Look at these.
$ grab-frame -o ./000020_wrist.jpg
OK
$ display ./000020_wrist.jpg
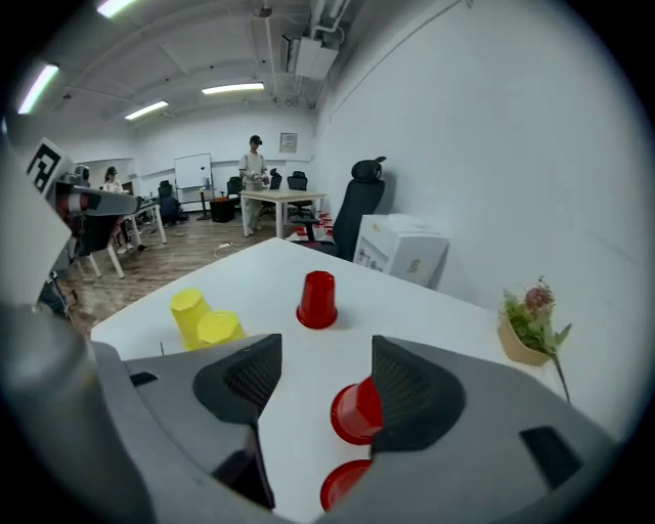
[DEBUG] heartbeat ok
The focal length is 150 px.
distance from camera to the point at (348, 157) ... 158.8 cm
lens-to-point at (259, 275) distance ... 35.2 cm
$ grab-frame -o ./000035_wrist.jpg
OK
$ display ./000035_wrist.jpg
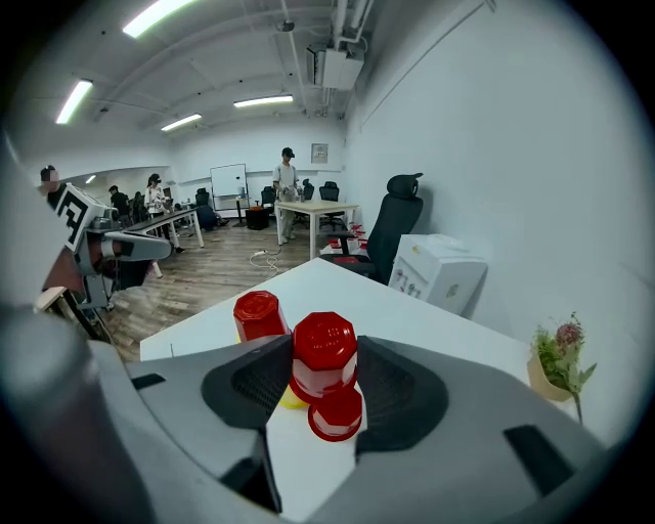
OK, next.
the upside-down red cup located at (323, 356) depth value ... 9.1 cm
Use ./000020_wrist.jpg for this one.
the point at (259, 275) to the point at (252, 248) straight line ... 16.5 cm
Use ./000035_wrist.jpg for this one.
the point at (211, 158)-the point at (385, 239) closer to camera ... the point at (385, 239)
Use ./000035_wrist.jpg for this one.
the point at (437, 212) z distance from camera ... 79.4 cm
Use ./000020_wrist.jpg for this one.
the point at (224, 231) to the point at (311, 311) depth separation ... 245.5 cm
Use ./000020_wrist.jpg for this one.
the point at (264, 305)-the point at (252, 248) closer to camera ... the point at (264, 305)
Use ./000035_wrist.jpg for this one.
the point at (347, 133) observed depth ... 331.5 cm
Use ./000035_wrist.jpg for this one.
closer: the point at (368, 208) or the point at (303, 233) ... the point at (368, 208)
